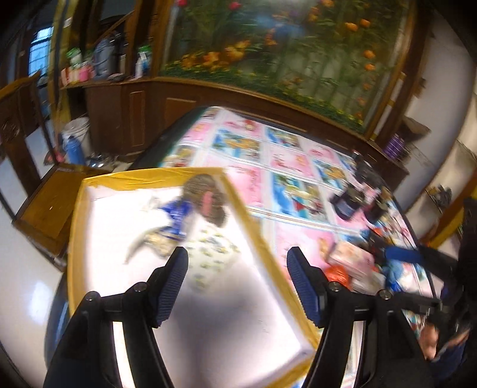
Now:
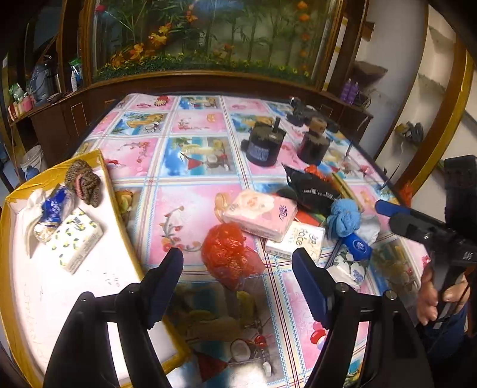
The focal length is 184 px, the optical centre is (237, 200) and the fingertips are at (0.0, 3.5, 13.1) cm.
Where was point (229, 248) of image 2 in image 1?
[340, 281]
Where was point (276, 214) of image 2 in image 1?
[364, 262]
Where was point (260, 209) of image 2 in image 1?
[355, 257]
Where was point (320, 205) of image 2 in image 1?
[383, 259]
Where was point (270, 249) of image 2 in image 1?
[355, 285]
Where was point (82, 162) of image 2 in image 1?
[211, 178]
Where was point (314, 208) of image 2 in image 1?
[379, 260]
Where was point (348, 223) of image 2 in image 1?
[397, 275]
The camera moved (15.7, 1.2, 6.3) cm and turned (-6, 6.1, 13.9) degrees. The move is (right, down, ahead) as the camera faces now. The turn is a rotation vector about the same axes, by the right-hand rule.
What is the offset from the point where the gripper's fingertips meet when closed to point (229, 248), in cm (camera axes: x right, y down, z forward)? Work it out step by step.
Match in image 1: (340, 281)
Lens distortion: too large to triangulate
Depth by eye ≈ 17.9 cm
Right of the camera = (x - centre x) × depth / focal length = (229 - 237) × 17.9 / 184 = -0.8 cm
Down from the camera = (y - centre y) × depth / focal length = (248 - 200) × 17.9 / 184 = 4.7 cm
Offset = (right, down, depth) - fingertips = (-0.8, 4.7, 17.9) - (0.0, 3.5, 13.1) = (-0.8, 1.2, 4.8) cm
Is that point where the fingertips would close? no
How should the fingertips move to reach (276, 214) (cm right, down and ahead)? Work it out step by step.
Match in image 1: (364, 262)
Lens distortion: too large to triangulate
Depth by eye ≈ 20.5 cm
Right of the camera = (x - centre x) × depth / focal length = (276 - 237) × 20.5 / 184 = 4.3 cm
Down from the camera = (y - centre y) × depth / focal length = (214 - 200) × 20.5 / 184 = 1.6 cm
Offset = (right, down, depth) - fingertips = (4.3, 1.6, 20.5) - (0.0, 3.5, 13.1) = (4.3, -1.9, 7.4) cm
Is that point where the fingertips would close? no
